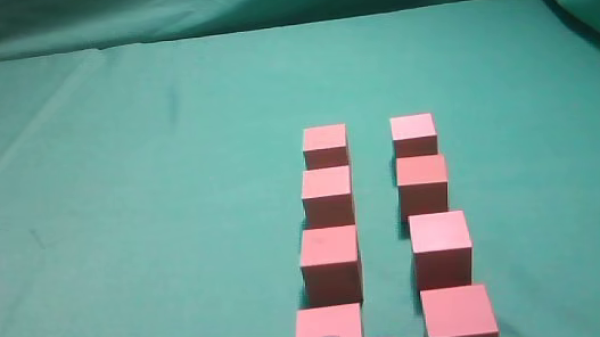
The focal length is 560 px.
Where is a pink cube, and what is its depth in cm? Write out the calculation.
Pixel: (462, 330)
Edge pixels: (428, 336), (496, 327)
Span in the image = √((496 - 428)² + (336 - 327)²) = 69 px
True span ≈ 2.9 cm
Distance = focal length × true span / span in the image = 560 × 2.9 / 69 = 23.5 cm
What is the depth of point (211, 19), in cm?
66.8
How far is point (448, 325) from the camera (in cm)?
23.8
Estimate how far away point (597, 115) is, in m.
0.416
